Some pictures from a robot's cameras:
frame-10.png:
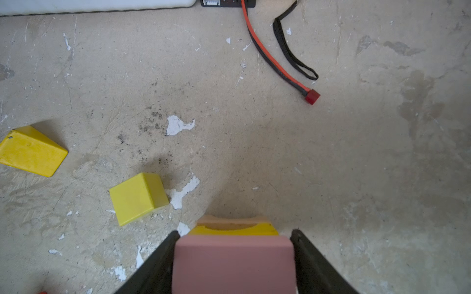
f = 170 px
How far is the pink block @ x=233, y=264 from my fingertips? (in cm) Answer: 1.4 centimeters
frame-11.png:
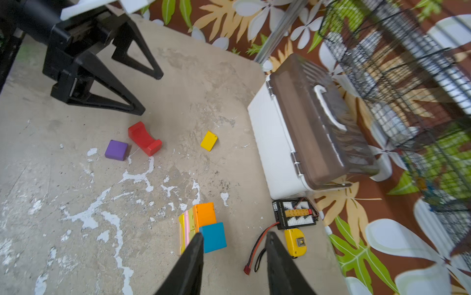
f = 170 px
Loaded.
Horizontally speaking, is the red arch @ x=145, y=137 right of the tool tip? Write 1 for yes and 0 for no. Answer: 0
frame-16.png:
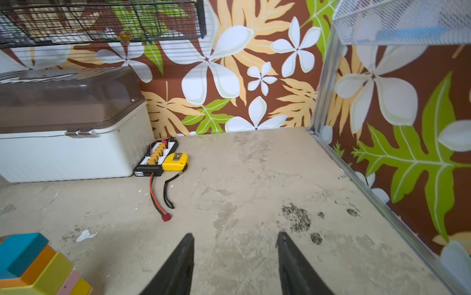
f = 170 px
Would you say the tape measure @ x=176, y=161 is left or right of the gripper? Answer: left
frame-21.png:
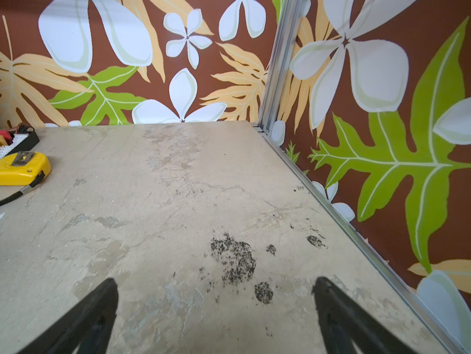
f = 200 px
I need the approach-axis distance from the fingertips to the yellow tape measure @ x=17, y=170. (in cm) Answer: 17.8 centimeters
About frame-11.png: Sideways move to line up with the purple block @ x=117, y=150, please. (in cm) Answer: left by 21.9 centimeters
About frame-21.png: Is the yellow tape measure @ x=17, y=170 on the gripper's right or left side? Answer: left
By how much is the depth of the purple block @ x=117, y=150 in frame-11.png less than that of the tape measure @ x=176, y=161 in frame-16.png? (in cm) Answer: 11.1 centimeters
